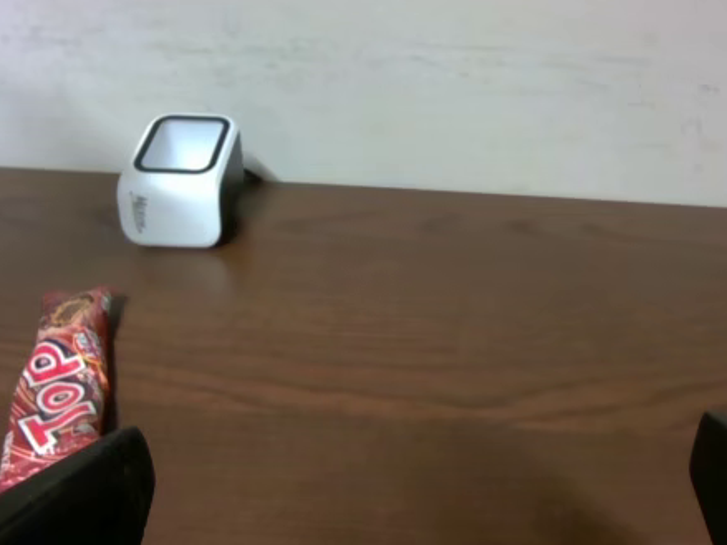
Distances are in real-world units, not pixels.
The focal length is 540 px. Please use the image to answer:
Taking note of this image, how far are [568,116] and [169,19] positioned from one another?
418 millimetres

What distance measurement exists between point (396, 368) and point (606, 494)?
145 millimetres

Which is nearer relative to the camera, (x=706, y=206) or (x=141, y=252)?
(x=141, y=252)

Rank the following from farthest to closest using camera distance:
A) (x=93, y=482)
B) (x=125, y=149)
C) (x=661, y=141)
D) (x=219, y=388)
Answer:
(x=125, y=149)
(x=661, y=141)
(x=219, y=388)
(x=93, y=482)

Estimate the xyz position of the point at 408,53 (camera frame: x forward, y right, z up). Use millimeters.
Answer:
(539, 46, 220)

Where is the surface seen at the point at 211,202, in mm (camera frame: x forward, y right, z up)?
(468, -128, 59)

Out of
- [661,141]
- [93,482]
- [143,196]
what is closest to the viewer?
[93,482]

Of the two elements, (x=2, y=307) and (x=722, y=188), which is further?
(x=722, y=188)

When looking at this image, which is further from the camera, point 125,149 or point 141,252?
point 125,149

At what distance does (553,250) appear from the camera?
1.608 feet

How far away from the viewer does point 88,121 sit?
0.618 metres

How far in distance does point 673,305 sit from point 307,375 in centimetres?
29.5

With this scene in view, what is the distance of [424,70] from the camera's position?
0.545m

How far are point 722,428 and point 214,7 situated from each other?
577mm

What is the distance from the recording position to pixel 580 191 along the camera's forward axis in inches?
23.21

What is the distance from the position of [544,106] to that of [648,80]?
107 mm

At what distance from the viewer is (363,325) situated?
39.5cm

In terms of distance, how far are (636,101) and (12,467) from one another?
0.589 meters

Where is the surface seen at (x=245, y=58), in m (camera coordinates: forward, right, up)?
(0.562, -0.119, 0.219)

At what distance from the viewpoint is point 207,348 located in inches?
14.75

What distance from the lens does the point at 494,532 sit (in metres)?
0.253

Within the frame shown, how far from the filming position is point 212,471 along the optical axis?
0.947 ft

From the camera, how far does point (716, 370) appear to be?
34.6 centimetres
